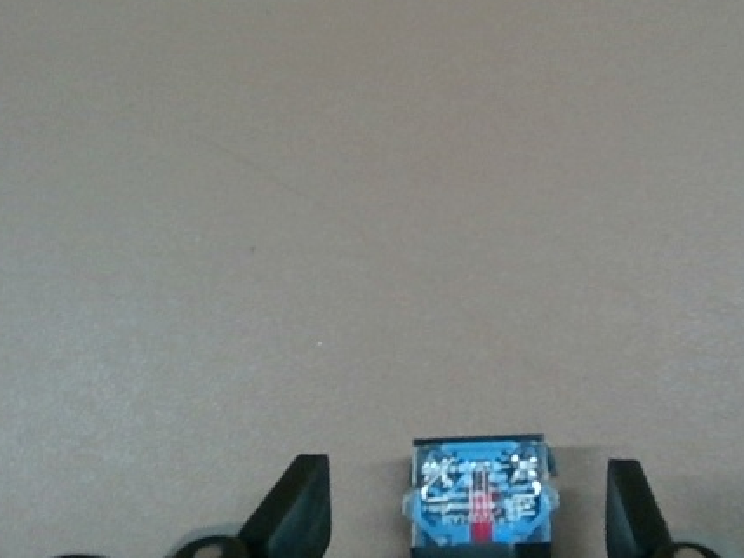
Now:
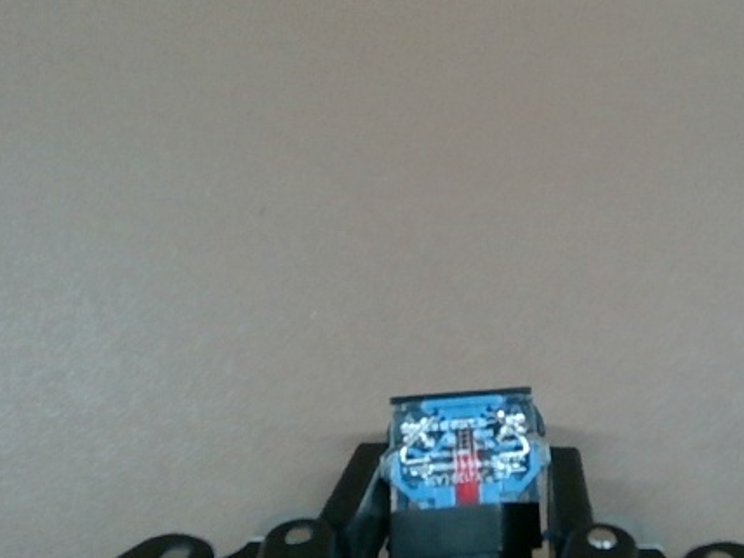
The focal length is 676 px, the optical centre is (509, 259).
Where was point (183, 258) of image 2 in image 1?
[183, 306]
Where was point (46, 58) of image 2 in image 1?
[15, 123]
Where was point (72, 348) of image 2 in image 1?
[92, 409]
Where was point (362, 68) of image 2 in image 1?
[327, 88]
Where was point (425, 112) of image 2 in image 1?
[396, 124]
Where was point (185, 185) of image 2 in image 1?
[172, 233]
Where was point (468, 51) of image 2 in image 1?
[430, 54]
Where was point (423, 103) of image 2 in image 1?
[393, 115]
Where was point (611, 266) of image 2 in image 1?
[599, 256]
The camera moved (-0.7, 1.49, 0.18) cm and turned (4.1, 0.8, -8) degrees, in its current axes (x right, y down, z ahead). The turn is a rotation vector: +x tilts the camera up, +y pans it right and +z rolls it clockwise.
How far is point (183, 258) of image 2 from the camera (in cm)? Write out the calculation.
Same point in image 1: (183, 306)
Lens distortion: small
Without the rotation = (183, 306) rotated by (-4.1, -0.8, 8) degrees = (163, 308)
Parallax in y = 308 - 258 = 50 px
Pixels from centre = 308 - 259 = 49 px
Depth = (focal length × move down - pixels from centre × move ahead) / parallax = (676 × 1.49 - 49 × 0.18) / 50 = (1007.24 - 8.82) / 50 = 998.42 / 50 = 20.0 cm
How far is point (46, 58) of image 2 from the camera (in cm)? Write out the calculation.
Same point in image 1: (15, 123)
Lens distortion: small
Without the rotation = (15, 123) rotated by (-4.1, -0.8, 8) degrees = (29, 104)
Parallax in y = 104 - 58 = 46 px
Pixels from centre = 104 - 259 = -155 px
Depth = (focal length × move down - pixels from centre × move ahead) / parallax = (676 × 1.49 - (-155) × 0.18) / 46 = (1007.24 - (-27.9)) / 46 = 1035.14 / 46 = 22.5 cm
